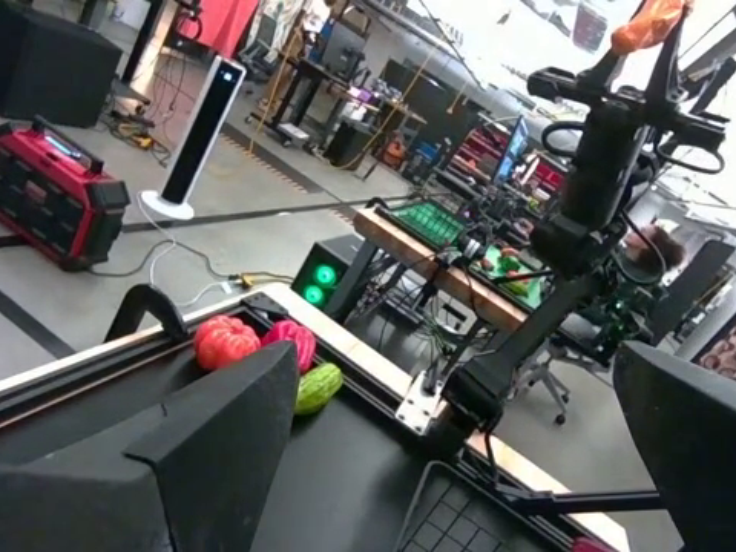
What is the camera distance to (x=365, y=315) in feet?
8.72

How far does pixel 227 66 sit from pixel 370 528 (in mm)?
2586

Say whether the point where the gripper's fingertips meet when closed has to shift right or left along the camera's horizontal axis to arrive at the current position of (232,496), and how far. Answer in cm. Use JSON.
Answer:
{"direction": "left", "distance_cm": 4.2}

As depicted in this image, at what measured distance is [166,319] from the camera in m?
0.65

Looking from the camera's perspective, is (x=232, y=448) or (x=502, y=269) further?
(x=502, y=269)

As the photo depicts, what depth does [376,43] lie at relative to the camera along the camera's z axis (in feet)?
17.20

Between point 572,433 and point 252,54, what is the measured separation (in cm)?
440.7

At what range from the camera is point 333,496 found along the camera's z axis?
567mm

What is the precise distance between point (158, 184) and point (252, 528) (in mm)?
3440

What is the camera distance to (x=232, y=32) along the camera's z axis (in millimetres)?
4552

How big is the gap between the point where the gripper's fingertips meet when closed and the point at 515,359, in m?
0.63

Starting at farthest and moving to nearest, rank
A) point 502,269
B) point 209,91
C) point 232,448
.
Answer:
point 209,91, point 502,269, point 232,448

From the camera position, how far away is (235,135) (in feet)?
16.45

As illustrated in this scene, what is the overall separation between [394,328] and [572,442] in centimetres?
133.5

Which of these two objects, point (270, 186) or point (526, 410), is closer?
point (526, 410)

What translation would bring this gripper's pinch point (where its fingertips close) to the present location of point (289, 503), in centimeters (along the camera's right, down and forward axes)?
(-10.3, 22.0, 42.3)

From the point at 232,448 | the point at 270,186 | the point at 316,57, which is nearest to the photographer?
the point at 232,448

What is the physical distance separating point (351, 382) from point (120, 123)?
3.56 metres

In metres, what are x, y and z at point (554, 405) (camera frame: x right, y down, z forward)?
(1.275, 0.886, 3.277)

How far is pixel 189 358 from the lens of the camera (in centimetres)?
65.2

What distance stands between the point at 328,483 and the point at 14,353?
1466mm

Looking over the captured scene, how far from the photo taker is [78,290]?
79.58 inches

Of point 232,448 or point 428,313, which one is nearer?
point 232,448

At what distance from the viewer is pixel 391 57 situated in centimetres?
524.1

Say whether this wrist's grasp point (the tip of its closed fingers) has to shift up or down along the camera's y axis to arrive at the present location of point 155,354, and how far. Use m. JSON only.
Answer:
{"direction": "down", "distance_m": 0.075}

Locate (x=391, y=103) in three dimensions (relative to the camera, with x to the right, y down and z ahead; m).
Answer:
(0.261, -1.826, 5.267)

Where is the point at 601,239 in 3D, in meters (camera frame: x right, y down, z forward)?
(0.257, -0.040, 0.522)
